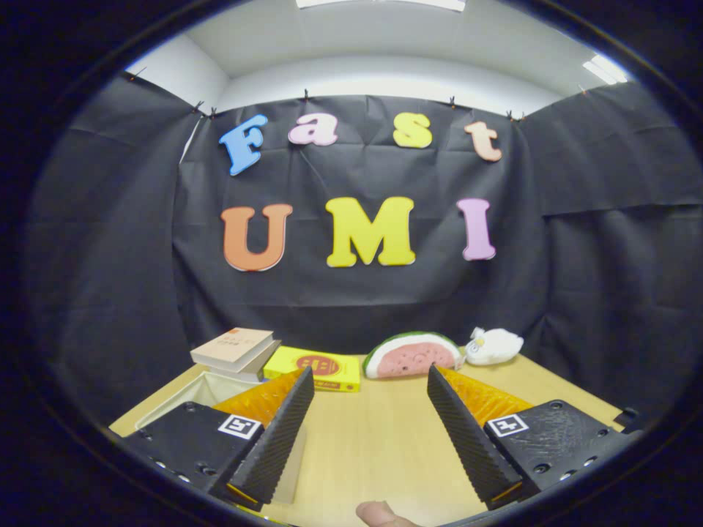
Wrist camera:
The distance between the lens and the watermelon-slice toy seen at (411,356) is 61.1 cm.
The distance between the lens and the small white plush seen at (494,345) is 59.0 cm.
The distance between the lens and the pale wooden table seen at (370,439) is 34.5 cm.
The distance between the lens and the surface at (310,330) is 94.3 cm.
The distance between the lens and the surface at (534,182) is 88.5 cm.
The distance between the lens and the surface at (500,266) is 91.5 cm.
